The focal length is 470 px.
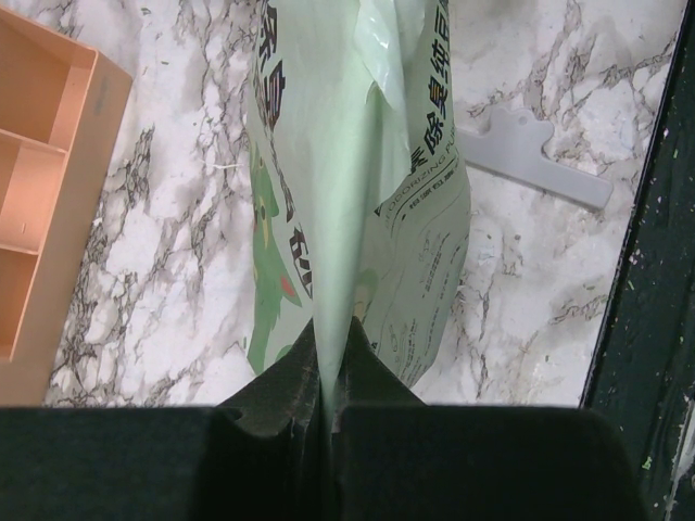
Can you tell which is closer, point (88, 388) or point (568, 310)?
point (568, 310)

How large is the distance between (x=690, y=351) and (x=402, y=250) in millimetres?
258

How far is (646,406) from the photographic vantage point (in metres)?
0.309

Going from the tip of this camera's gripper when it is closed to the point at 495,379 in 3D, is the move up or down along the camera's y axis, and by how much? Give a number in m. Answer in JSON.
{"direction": "down", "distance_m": 0.063}

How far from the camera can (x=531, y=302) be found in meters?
0.329

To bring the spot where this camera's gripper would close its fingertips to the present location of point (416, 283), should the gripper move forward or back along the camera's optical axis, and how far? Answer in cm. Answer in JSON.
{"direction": "forward", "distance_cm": 5.5}

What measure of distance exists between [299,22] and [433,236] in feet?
0.357

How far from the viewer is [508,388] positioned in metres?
0.326

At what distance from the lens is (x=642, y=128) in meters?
0.327

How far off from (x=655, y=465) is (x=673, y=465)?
1.1 centimetres

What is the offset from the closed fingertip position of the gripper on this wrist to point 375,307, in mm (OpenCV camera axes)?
(14, -4, 21)

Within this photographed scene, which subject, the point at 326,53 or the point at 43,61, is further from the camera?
the point at 43,61

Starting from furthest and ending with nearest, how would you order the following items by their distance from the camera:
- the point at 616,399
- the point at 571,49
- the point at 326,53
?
1. the point at 571,49
2. the point at 616,399
3. the point at 326,53

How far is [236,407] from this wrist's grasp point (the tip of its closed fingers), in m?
0.074

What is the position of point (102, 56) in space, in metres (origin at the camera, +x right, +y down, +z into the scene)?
(-0.190, -0.158, 0.368)

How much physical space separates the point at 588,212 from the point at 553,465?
0.340 metres

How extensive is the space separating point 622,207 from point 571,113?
0.077m

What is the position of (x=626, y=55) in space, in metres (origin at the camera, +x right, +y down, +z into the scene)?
(0.202, -0.149, 0.334)

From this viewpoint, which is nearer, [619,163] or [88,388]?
[619,163]

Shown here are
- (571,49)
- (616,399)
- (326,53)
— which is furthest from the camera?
(571,49)

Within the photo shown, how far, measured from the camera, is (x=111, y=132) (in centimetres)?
39.4

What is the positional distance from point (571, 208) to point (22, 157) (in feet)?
1.407

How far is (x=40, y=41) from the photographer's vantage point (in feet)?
1.217

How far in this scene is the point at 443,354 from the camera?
0.335m

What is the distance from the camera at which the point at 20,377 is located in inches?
14.15

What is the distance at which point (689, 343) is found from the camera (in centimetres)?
30.8

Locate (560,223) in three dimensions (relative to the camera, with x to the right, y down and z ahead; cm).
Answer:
(15.2, -2.7, 33.1)
